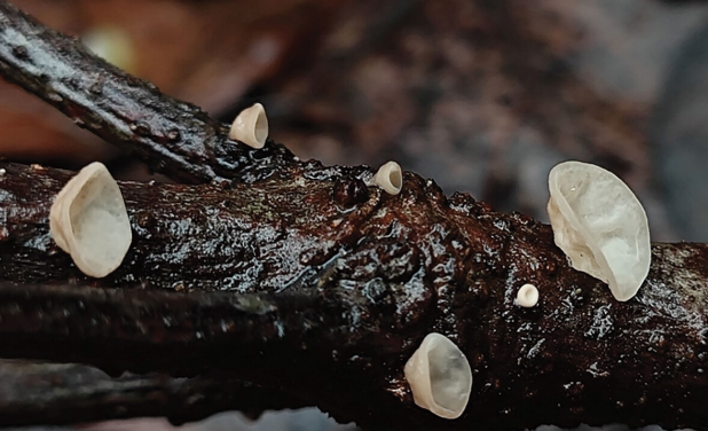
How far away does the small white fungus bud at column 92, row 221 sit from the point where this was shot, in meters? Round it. 0.10 m or so.
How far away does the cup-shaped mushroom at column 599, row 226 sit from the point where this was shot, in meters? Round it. 0.11 m or so.
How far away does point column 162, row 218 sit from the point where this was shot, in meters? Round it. 0.11 m or so.
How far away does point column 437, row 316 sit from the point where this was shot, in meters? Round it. 0.11 m or so.
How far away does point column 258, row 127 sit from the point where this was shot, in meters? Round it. 0.12 m or so.
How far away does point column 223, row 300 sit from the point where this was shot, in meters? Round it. 0.09 m or so.
